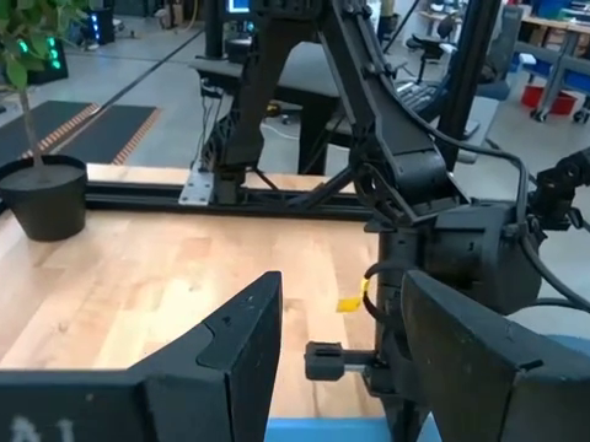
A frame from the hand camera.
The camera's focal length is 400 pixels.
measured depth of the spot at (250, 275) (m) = 0.572
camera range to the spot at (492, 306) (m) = 0.272
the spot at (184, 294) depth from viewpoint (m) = 0.532
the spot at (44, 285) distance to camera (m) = 0.528
